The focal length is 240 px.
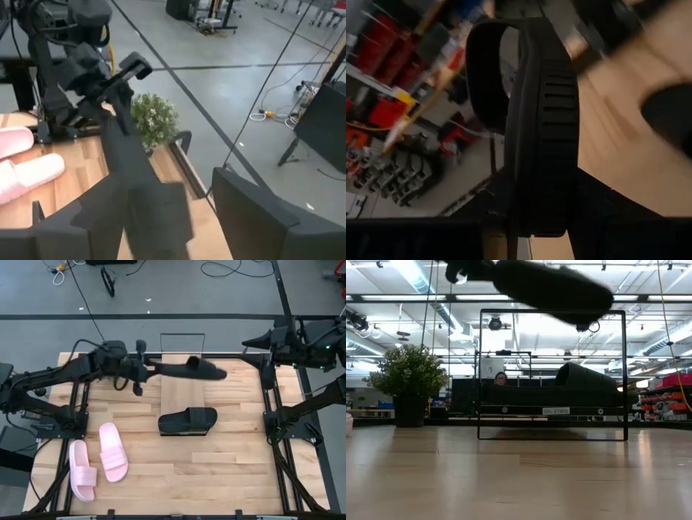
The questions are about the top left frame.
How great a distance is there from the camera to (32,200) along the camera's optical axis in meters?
0.612

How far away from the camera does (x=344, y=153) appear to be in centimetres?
217.5

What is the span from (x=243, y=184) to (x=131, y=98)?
33.8 centimetres

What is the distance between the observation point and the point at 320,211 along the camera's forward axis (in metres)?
1.857

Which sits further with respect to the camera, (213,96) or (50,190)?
(213,96)

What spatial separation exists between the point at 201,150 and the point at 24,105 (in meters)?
1.480

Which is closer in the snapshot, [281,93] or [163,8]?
[281,93]

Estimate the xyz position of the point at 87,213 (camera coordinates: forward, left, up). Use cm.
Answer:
(6.2, 2.2, -2.2)

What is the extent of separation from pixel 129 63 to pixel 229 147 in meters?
2.004

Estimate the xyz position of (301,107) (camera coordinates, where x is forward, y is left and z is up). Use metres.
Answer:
(2.886, -1.438, 0.254)

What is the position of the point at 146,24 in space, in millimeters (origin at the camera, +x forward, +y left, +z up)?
(4570, 512, 1986)

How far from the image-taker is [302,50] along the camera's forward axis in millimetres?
4670

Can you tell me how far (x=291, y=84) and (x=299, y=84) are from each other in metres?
0.134

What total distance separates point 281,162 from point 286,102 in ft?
3.964

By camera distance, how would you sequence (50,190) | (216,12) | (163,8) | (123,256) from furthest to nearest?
1. (163,8)
2. (216,12)
3. (50,190)
4. (123,256)

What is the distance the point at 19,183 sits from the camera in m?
0.588

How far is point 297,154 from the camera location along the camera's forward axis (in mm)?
2325

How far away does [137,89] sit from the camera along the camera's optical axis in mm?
2766

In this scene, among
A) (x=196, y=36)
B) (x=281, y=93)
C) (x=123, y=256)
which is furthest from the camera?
(x=196, y=36)

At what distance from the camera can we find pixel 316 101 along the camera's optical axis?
2265mm

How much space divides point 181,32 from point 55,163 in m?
4.265

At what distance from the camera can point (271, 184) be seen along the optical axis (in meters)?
1.976

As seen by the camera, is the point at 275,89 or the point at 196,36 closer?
the point at 275,89
